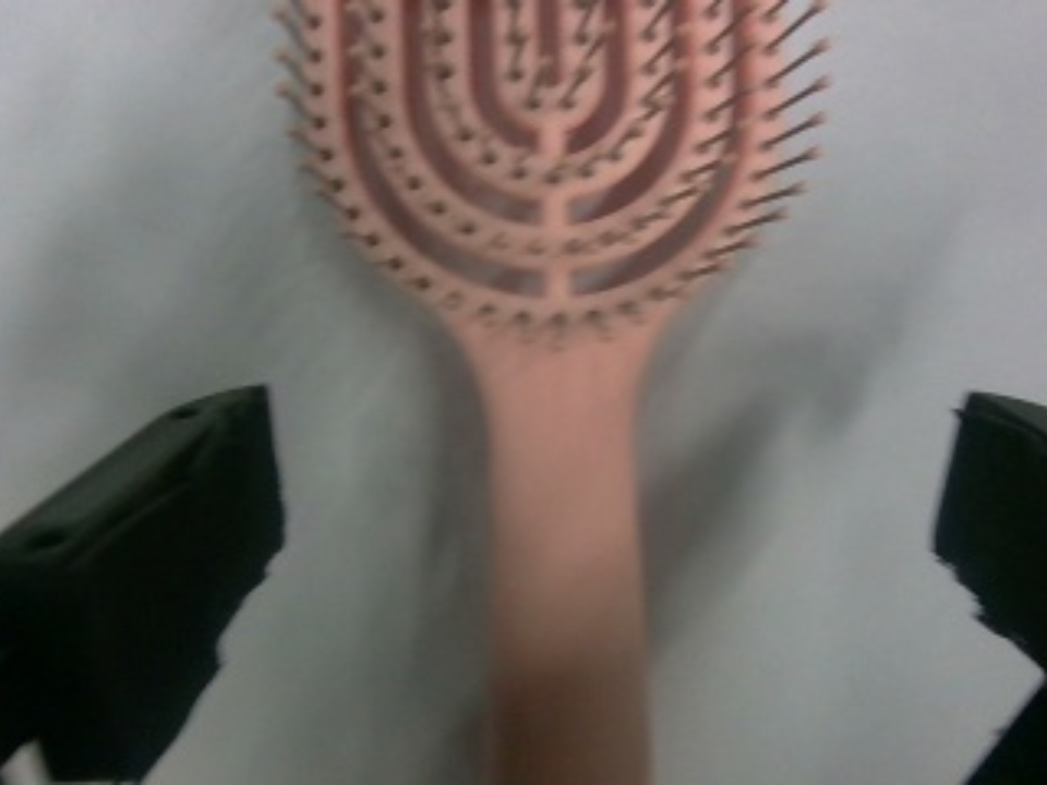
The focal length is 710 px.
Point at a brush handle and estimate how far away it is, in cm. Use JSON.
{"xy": [570, 708], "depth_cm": 9.9}
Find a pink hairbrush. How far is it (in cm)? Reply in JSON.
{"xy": [544, 139], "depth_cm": 9.8}
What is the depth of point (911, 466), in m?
0.126
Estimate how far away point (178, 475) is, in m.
0.072
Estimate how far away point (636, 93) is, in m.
0.099
